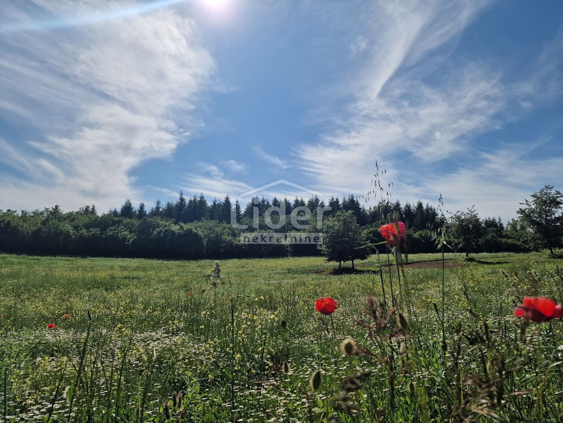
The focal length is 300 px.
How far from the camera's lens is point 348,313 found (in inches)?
259

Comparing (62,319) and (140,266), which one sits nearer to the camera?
(62,319)

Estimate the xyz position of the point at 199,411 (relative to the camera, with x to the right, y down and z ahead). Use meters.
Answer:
(-0.70, 1.70, 2.60)

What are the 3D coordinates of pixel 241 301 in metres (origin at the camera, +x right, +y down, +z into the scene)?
(-1.20, 2.74, 9.23)

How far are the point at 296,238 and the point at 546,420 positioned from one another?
55633 mm

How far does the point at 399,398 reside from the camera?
2324 millimetres

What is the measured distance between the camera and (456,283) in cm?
973

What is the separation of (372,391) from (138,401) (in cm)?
191

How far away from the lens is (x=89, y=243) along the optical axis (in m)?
54.2

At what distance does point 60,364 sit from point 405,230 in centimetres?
489

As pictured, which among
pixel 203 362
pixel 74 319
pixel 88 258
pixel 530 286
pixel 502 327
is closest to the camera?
pixel 530 286

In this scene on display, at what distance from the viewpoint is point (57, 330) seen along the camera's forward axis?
6438 mm

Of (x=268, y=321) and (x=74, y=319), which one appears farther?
(x=74, y=319)

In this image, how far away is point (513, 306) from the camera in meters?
3.98

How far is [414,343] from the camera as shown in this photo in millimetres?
2893

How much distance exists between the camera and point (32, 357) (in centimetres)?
519

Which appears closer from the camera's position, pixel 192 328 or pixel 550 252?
pixel 192 328

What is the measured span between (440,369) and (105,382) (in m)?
3.29

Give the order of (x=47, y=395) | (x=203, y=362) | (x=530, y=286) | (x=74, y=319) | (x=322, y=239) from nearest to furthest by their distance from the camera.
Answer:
1. (x=530, y=286)
2. (x=47, y=395)
3. (x=203, y=362)
4. (x=74, y=319)
5. (x=322, y=239)

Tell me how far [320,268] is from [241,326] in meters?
26.8

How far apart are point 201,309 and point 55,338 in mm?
2882

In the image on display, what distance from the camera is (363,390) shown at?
2484mm

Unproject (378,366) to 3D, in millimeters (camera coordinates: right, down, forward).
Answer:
(883, 1407, 2760)
